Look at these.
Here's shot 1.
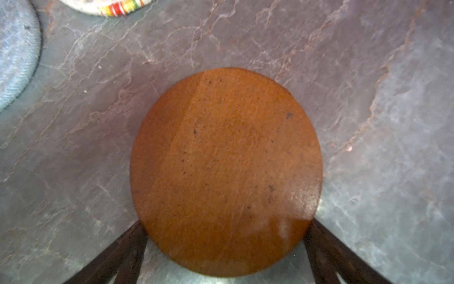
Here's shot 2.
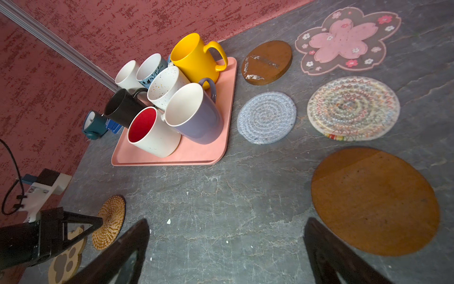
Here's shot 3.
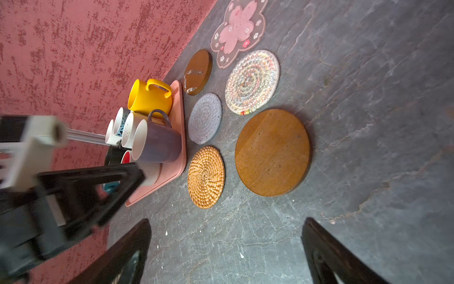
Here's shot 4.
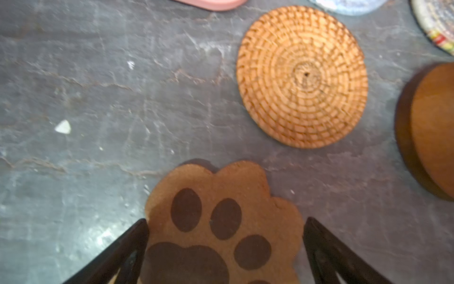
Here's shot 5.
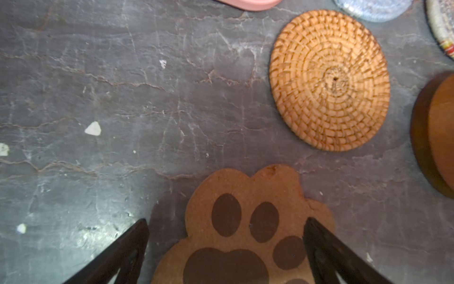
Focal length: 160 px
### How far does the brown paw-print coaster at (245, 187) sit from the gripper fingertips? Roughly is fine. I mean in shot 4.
3 centimetres.

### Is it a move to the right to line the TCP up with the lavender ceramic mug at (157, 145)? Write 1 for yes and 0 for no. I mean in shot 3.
0

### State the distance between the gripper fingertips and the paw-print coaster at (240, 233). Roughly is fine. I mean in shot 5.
I estimate 2 centimetres.

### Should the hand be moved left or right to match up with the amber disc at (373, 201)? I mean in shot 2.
For the amber disc at (373, 201), it's right.

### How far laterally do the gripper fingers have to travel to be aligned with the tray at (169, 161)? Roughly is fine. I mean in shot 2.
12 centimetres left or so.

